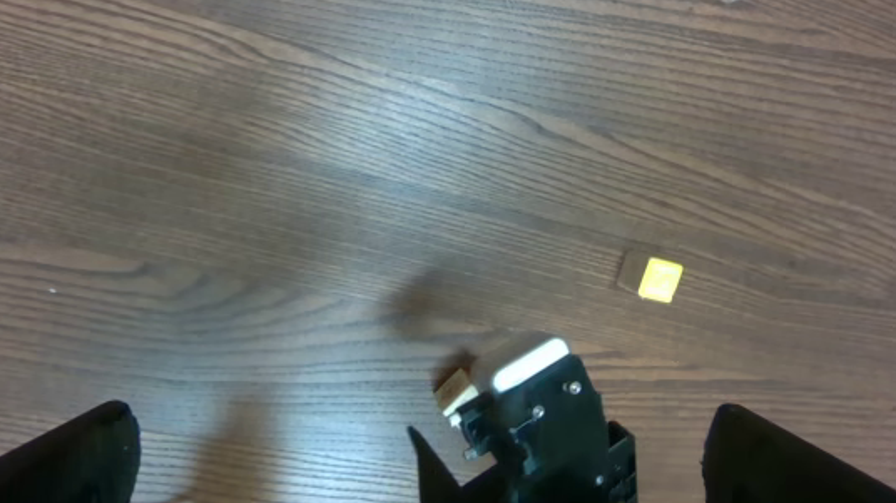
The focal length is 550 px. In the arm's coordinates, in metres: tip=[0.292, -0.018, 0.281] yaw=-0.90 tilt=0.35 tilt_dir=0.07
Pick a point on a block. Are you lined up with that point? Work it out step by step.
Block: pixel (651, 274)
Going straight down, the gripper lands at: (328, 219)
Error right in the picture ≈ 0.230 m
Error up in the picture ≈ -0.041 m
Picture right, in the arm's axes = (cos(yaw), sin(yaw)) = (cos(-0.90), sin(-0.90)) = (0.622, -0.783)
Picture up, in the arm's axes = (-sin(yaw), cos(yaw)) = (0.783, 0.622)
Move = error right * picture right + error up * picture up = 0.230 * (0.622, -0.783) + (-0.041) * (0.783, 0.622) = (0.111, -0.206) m
Goal = tip + move = (0.292, -0.018) + (0.111, -0.206) = (0.403, -0.224) m
Length of the move = sqrt(0.111^2 + (-0.206)^2) = 0.234 m
Lined up (within 0.02 m)? 0.234 >= 0.02, so no
